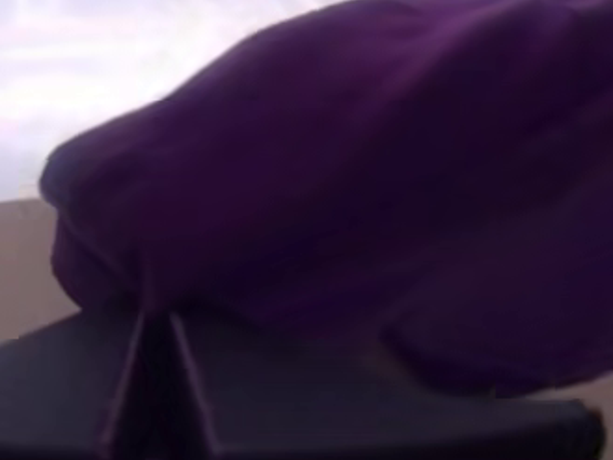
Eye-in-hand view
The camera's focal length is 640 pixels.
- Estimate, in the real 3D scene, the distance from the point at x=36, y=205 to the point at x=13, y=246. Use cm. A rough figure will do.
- about 6 cm
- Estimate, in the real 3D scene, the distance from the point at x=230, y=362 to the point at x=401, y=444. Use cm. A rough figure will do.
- about 3 cm
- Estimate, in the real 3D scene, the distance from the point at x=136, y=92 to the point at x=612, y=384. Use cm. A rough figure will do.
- about 71 cm
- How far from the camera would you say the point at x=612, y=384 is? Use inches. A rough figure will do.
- about 27 in
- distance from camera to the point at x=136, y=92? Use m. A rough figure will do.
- about 0.83 m
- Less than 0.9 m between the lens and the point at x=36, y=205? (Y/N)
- Y
